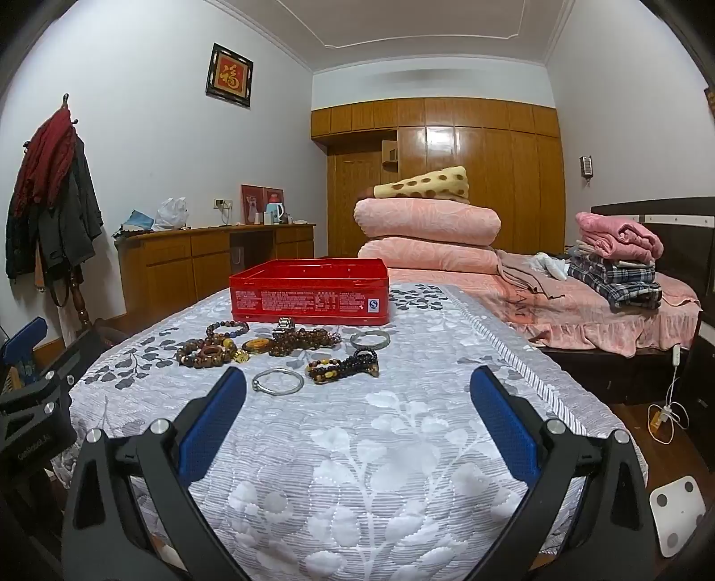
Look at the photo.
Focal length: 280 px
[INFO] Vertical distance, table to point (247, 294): 41 millimetres
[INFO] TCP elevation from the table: 69 millimetres
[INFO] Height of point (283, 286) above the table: 54 millimetres
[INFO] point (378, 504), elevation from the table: 0 millimetres
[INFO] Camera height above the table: 136 millimetres
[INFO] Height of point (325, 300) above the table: 34 millimetres
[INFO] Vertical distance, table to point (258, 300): 32 millimetres
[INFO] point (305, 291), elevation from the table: 46 millimetres
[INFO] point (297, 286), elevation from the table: 54 millimetres
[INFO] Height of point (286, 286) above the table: 54 millimetres
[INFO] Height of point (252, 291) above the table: 45 millimetres
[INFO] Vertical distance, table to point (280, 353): 0 millimetres
